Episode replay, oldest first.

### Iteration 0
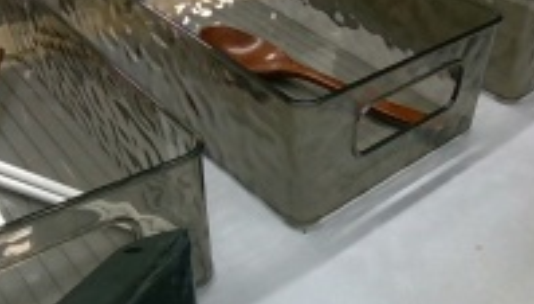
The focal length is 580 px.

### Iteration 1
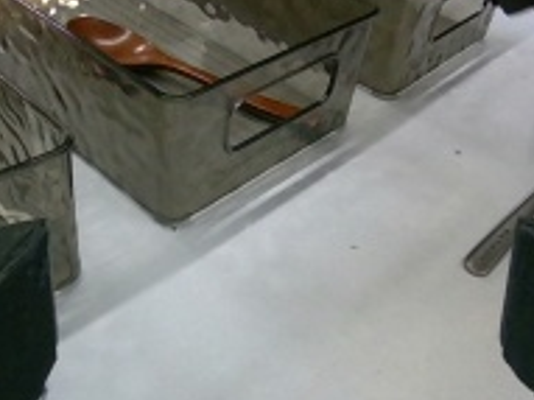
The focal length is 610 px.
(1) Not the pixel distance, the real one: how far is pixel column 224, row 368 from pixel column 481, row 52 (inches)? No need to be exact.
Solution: 14 in
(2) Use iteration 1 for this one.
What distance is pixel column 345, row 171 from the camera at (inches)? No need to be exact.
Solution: 14 in
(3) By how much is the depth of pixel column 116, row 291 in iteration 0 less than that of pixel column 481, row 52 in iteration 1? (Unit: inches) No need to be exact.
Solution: 16 in
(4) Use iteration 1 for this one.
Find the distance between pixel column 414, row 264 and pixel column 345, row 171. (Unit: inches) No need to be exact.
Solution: 3 in
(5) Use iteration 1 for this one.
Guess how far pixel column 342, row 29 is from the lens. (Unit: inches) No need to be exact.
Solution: 12 in
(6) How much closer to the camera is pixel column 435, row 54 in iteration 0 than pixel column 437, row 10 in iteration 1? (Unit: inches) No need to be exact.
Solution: 4 in
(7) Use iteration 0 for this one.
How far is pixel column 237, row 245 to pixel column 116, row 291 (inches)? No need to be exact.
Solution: 9 in
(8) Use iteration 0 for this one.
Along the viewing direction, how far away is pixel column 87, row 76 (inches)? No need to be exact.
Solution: 13 in
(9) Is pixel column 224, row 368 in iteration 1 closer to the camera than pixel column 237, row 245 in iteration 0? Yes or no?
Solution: Yes
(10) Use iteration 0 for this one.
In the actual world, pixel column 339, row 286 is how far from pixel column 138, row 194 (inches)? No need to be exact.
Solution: 4 in
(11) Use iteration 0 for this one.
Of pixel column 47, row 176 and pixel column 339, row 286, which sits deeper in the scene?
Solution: Pixel column 47, row 176
